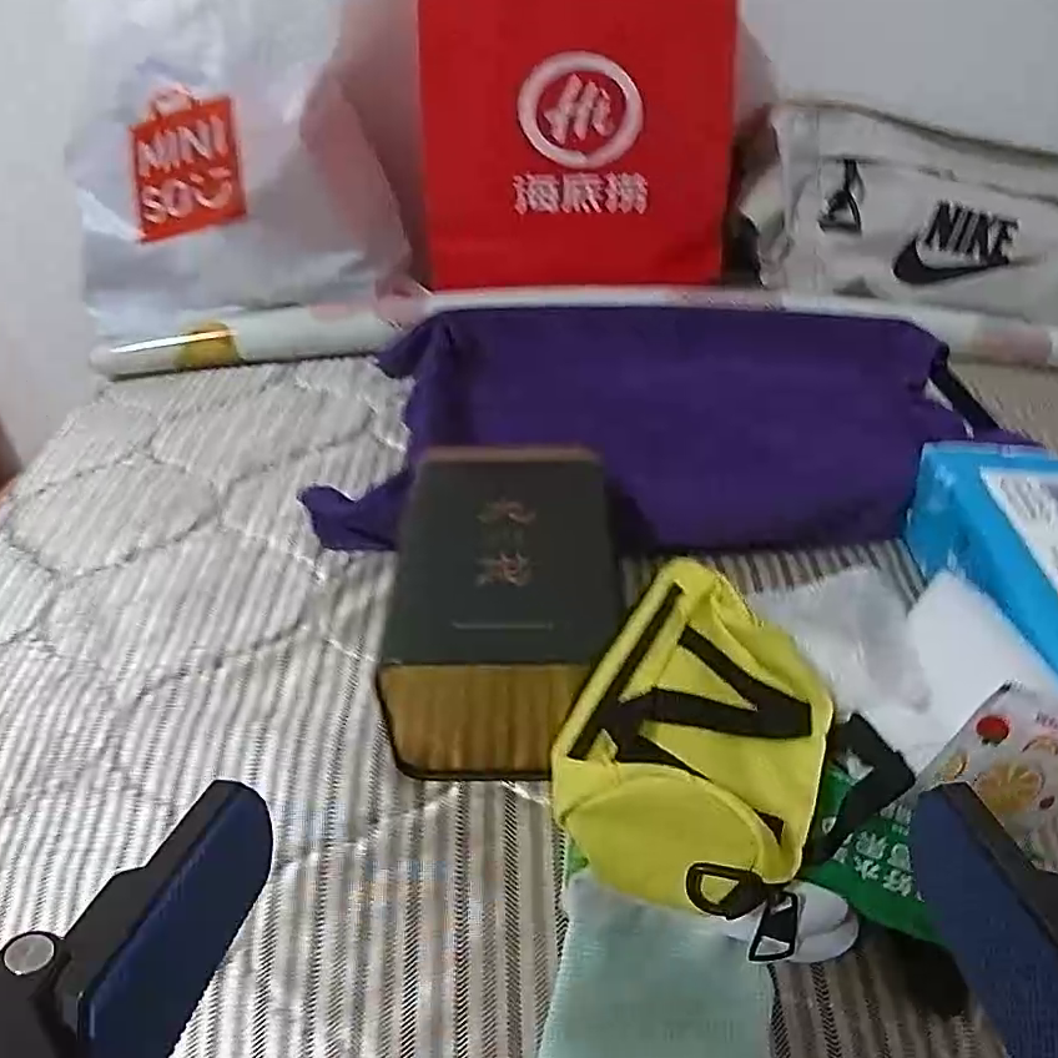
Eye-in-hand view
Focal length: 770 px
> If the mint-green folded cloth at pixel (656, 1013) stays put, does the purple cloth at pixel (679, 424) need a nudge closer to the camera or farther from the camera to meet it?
Closer
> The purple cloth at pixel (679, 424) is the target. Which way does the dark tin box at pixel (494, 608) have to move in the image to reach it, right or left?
Right
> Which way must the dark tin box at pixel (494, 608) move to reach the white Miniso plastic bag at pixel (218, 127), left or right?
Left
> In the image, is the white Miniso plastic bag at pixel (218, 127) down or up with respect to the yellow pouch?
Up
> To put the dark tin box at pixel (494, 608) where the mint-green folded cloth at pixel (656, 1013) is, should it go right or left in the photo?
Right
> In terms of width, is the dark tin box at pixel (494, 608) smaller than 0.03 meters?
No
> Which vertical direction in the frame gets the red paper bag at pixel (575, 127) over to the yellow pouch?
Down
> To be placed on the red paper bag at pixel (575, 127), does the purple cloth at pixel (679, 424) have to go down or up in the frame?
Up
